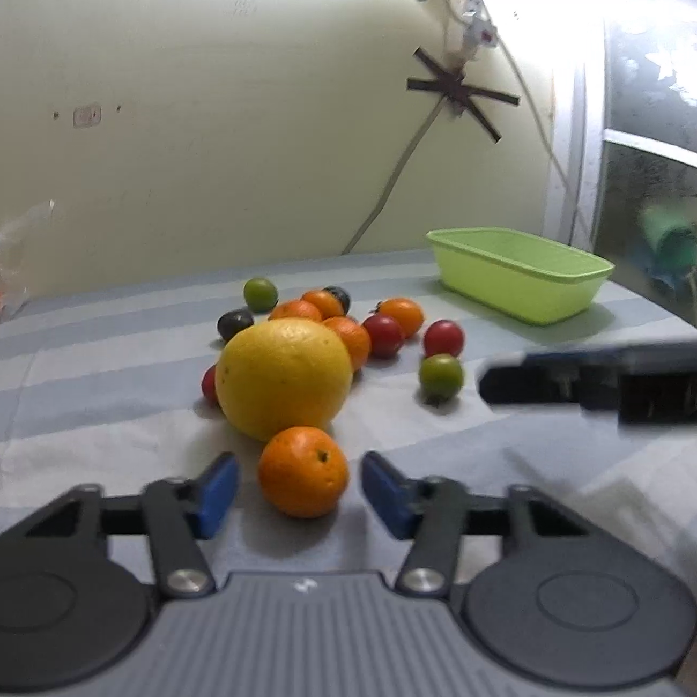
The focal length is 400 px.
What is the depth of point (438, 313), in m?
0.339
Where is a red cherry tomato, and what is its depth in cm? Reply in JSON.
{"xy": [445, 337], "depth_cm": 25.1}
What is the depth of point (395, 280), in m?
0.420
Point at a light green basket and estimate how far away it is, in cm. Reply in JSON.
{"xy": [535, 279], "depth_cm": 28.6}
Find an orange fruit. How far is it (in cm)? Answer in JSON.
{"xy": [302, 473], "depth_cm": 15.0}
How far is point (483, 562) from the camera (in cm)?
13.4
